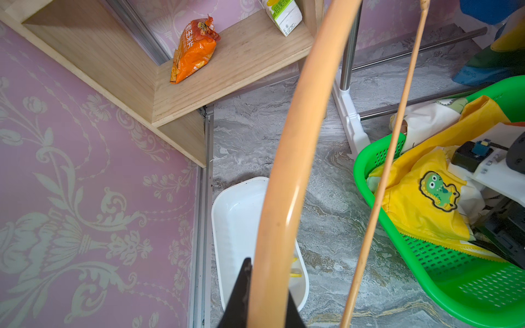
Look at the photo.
Give me the longest visible dimension of the orange snack bag. Tell me briefly. Looks like 163 millimeters.
the depth at the white tray? Tell me briefly. Looks like 470 millimeters.
What's the distance between the small carton at (x=283, y=11) and the orange snack bag at (x=199, y=38)? Tell me briefly. The distance is about 171 millimeters.
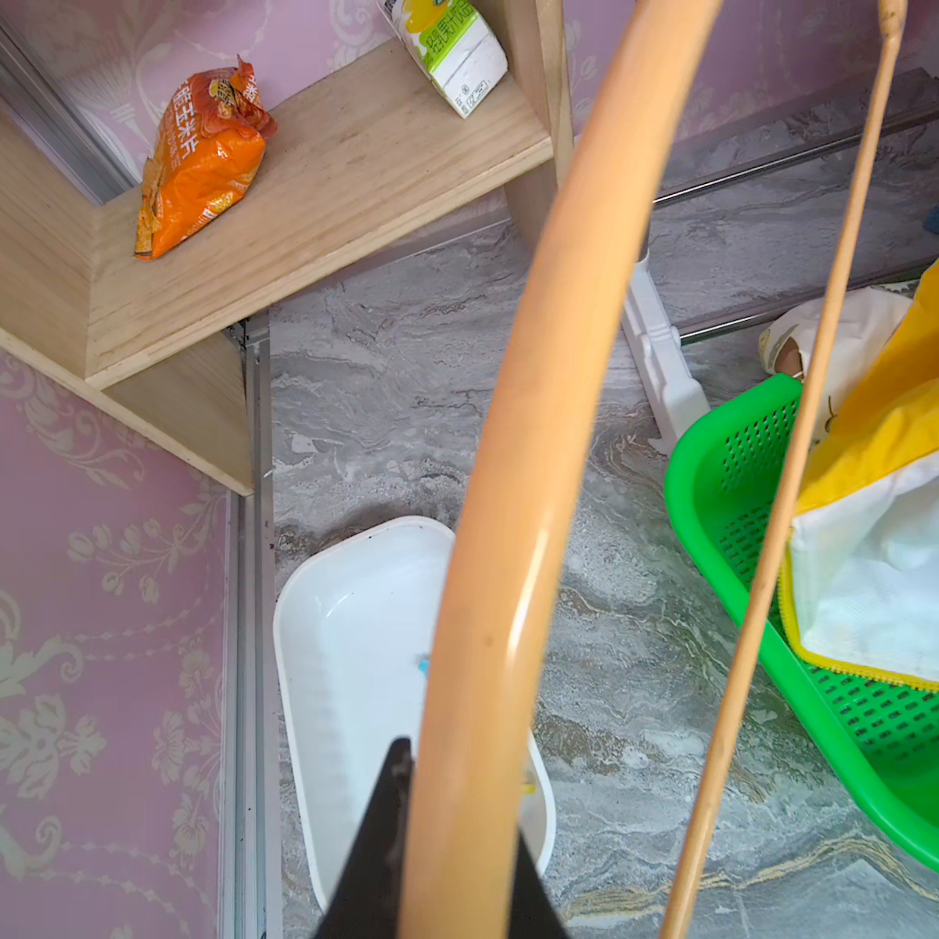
the depth at the orange snack bag? Tell me briefly. Looks like 370 millimeters.
What's the distance between the small carton at (x=451, y=44) and the white tray at (x=357, y=604)? Tell me briefly. The distance is about 401 millimeters.
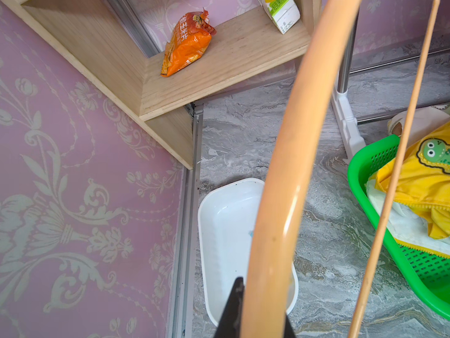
the depth at the orange snack bag? Tell me briefly. Looks like 409 millimeters.
What's the distance between the white tray at (x=228, y=209) and the orange snack bag at (x=193, y=32)? Tell me briefly. The distance is about 357 millimeters.
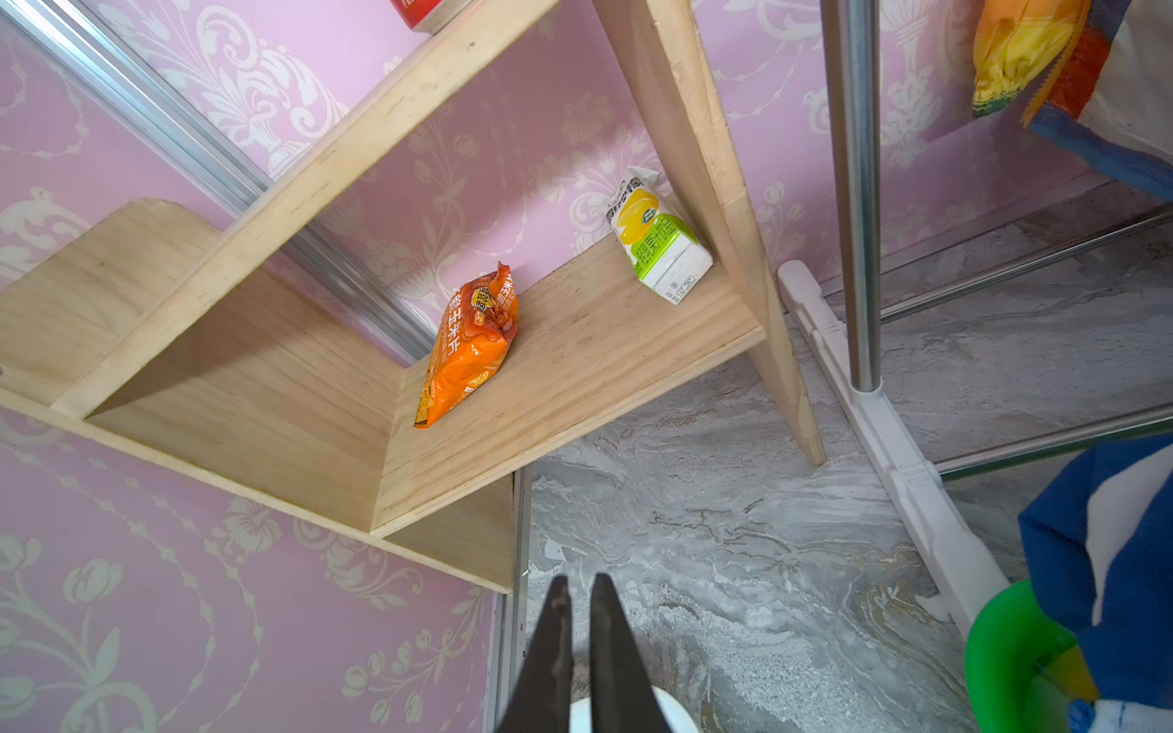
the depth at the orange snack bag? Tell me briefly. Looks like 358 millimeters.
